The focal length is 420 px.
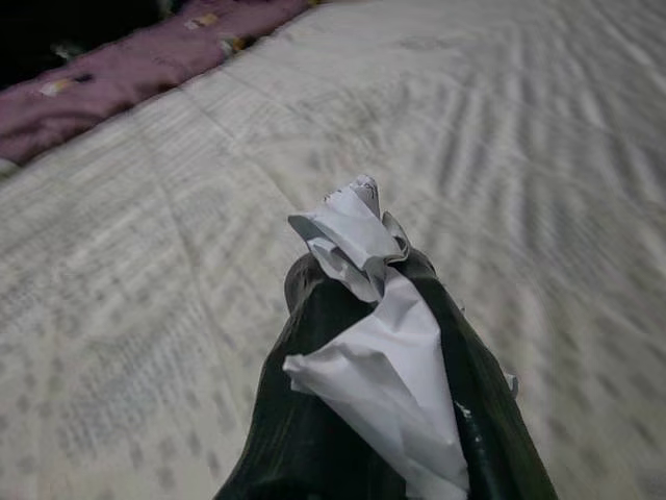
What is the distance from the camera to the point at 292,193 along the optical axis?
38.2 cm

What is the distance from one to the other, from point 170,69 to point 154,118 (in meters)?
0.199

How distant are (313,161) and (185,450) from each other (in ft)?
0.969

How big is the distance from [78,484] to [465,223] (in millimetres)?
271

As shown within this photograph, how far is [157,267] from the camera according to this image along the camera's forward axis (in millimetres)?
322

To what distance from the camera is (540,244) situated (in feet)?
0.912

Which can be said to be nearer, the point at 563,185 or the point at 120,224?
the point at 563,185

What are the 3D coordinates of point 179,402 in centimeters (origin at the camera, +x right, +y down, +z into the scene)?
(-8.0, 8.1, 22.2)

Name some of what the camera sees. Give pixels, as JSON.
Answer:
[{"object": "crumpled paper scrap", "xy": [401, 352]}]

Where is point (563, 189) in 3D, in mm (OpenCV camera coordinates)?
(177, -44, 325)

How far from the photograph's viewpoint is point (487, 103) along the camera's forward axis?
1.576 feet

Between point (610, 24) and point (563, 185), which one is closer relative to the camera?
point (563, 185)

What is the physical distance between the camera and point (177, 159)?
0.492m

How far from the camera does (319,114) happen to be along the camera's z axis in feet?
1.755

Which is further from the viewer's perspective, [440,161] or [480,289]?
[440,161]

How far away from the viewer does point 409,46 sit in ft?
2.410

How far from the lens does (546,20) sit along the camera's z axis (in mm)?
737

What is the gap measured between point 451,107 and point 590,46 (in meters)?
0.279
